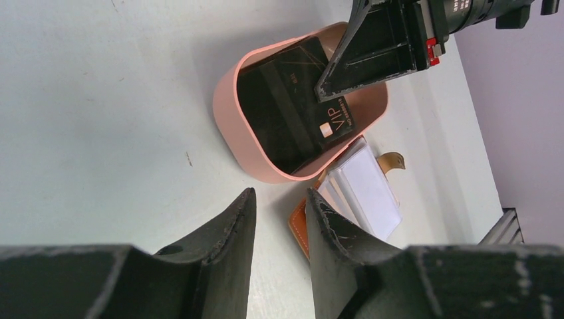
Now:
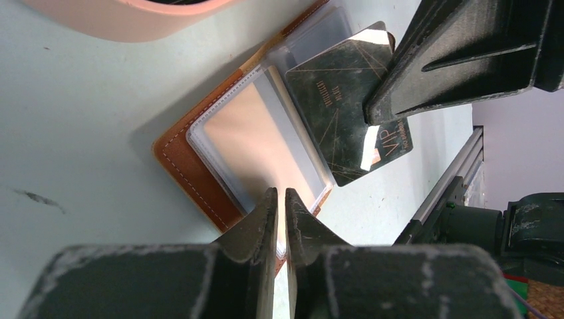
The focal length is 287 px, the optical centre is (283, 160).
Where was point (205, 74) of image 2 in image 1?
[298, 185]
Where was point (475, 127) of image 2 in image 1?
[505, 209]
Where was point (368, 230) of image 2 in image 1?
hidden
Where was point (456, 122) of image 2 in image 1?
[480, 205]
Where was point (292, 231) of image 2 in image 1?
on the gripper
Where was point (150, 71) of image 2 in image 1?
[276, 185]
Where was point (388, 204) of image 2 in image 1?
hidden
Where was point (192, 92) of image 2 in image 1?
[292, 194]
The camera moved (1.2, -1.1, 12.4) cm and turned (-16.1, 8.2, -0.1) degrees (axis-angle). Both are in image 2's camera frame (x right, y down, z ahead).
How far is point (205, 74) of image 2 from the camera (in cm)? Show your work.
In image 1: (298, 185)
Lens distortion: small
Corrected for the turn = (298, 185) rotated by (16.1, -8.2, 0.1) degrees = (257, 103)
Parallax in x = 257 − 205 = 52 px
Pixels from centre = 257 − 283 = -26 px
Depth = (focal length × move right − pixels from centre × move ahead) ÷ parallax = (287 × 1.2 − (-26) × 12.4) ÷ 52 = (344.4 − (-322.4)) ÷ 52 = 666.8 ÷ 52 = 12.8 cm
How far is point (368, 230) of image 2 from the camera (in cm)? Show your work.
In image 1: hidden, so can't triangulate
Depth by eye ≈ 25.0 cm
